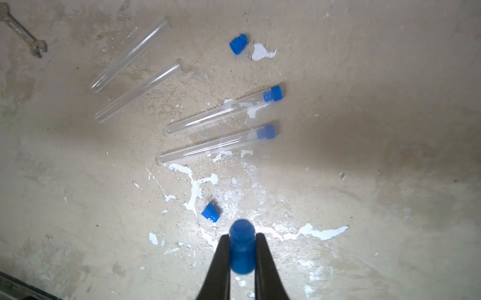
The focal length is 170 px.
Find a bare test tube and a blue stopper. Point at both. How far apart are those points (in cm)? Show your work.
Bare test tube: pixel (114, 69), depth ≈ 25.6 cm
Blue stopper: pixel (239, 42), depth ≈ 20.7 cm
Difference across the image ≈ 19.1 cm
Depth difference = 25.6 - 20.7 = 4.9 cm
Straight-line distance = √(difference across the image² + depth difference²) = √(19.1² + 4.9²) = 19.7 cm
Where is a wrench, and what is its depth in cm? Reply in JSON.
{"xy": [40, 44], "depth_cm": 28.4}
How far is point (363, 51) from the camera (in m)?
0.191
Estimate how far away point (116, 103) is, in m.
0.253
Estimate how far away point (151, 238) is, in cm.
23.5
